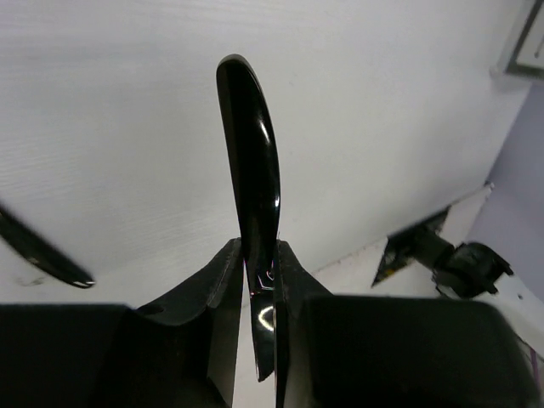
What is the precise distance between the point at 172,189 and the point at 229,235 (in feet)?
0.284

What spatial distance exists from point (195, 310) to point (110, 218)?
203mm

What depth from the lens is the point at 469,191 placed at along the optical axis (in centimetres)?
70.0

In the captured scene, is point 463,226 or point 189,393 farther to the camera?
point 463,226

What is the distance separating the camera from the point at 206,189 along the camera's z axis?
285 millimetres

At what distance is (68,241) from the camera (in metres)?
0.235

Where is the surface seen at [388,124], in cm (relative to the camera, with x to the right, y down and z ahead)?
(14.4, -10.2, 39.9)

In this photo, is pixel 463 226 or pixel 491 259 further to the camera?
pixel 463 226

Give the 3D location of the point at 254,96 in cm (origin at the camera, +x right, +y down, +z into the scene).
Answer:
(-0.5, -3.7, 11.0)

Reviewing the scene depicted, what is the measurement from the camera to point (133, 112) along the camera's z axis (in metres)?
0.218

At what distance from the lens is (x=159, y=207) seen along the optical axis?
0.874 ft

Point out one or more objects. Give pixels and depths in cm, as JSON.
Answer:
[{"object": "slim glossy black utensil", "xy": [255, 144], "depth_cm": 11.5}]

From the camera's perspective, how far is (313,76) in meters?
0.293

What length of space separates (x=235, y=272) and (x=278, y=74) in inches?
8.10

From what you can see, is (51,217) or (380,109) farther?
(380,109)

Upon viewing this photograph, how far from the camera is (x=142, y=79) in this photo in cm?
21.1

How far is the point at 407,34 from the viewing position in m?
0.341

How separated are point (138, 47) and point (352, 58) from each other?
0.197 m
